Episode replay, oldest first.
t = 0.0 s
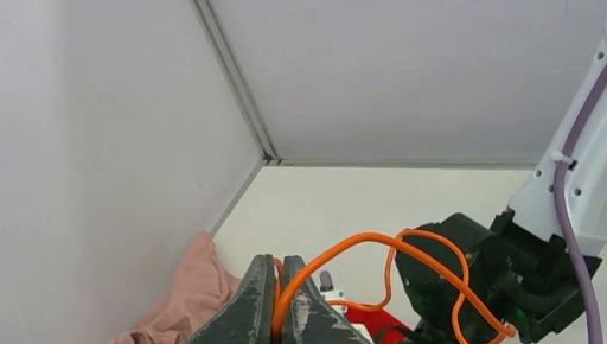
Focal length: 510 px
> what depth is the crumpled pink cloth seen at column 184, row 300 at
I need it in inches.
29.9 inches
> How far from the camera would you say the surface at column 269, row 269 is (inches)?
5.0 inches
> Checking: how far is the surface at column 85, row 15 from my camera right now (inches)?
30.8 inches
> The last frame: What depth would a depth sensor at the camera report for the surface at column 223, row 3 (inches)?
38.8 inches
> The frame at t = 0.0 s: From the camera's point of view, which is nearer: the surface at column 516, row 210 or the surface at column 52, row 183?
the surface at column 516, row 210
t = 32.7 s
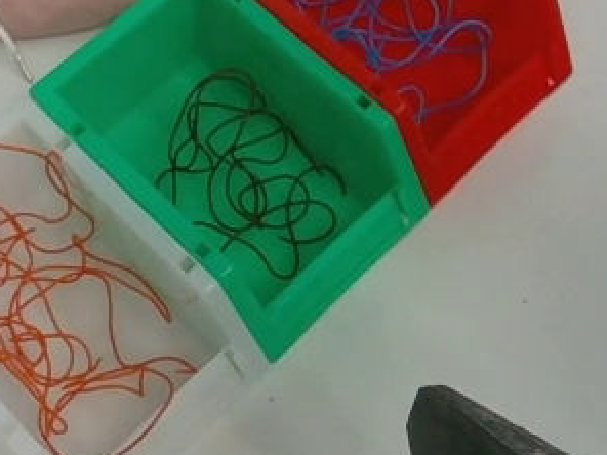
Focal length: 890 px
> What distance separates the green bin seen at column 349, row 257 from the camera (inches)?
18.3 inches
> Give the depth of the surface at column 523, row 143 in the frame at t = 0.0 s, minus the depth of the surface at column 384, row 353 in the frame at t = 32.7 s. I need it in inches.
17.4 inches
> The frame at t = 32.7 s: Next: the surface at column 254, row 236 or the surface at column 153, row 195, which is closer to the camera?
the surface at column 153, row 195
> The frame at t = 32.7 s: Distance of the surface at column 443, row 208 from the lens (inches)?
20.6 inches
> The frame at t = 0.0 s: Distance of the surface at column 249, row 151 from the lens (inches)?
45.1 inches
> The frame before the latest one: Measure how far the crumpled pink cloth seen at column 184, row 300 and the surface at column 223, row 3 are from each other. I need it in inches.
22.2 inches
